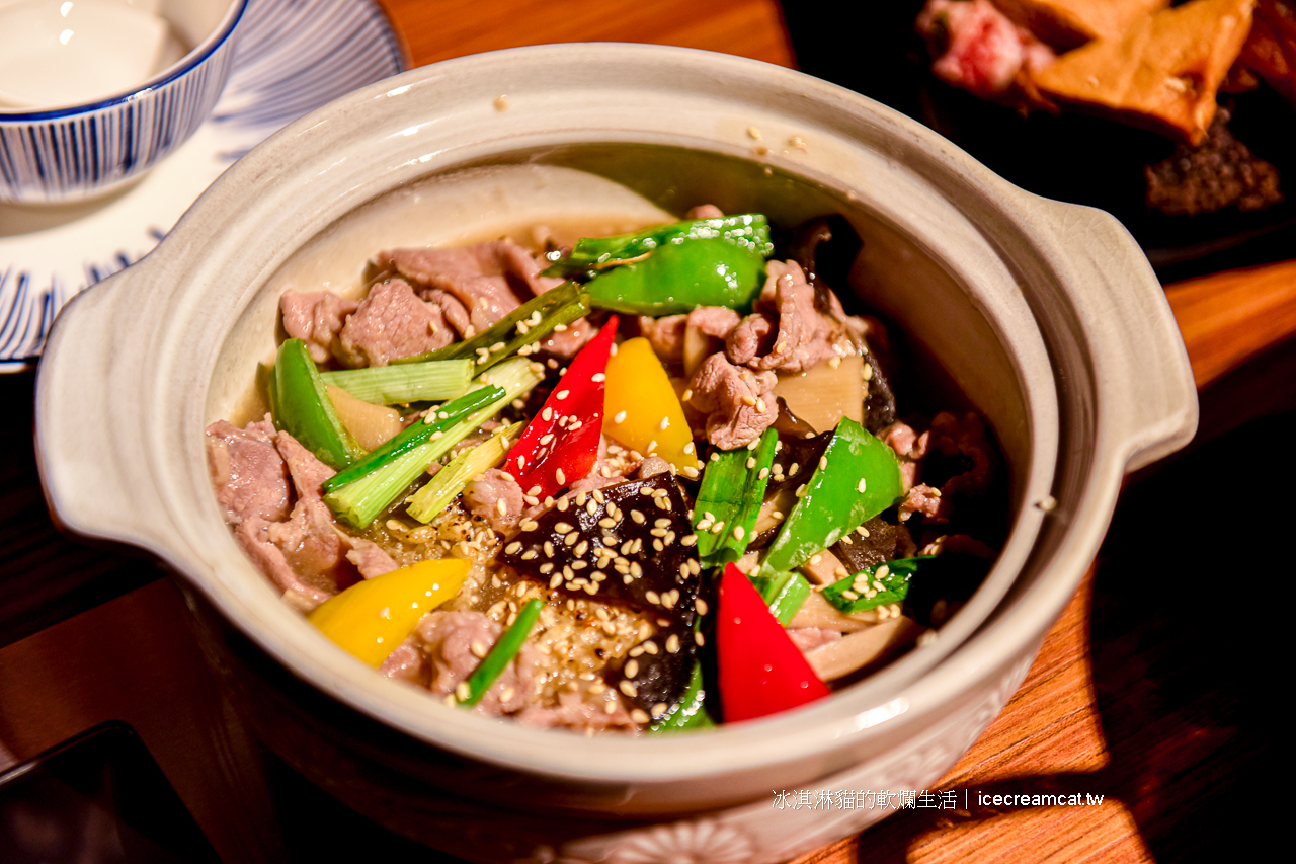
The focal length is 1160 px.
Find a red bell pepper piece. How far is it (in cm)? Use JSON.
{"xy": [565, 424], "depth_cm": 27.2}
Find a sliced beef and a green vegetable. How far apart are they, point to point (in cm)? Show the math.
Sliced beef: pixel (475, 276), depth ~ 29.5 cm
Green vegetable: pixel (661, 236), depth ~ 29.2 cm
Gap across the image ~ 4.9 cm
Depth gap = 29.5 - 29.2 = 0.3 cm
Distance = sqrt(gap across the image**2 + depth gap**2) = sqrt(4.9**2 + 0.3**2) = 4.9 cm
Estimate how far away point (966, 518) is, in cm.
26.4
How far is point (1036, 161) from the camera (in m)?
0.34
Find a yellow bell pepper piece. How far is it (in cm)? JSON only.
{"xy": [388, 608], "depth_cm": 23.6}
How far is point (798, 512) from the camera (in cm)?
25.7
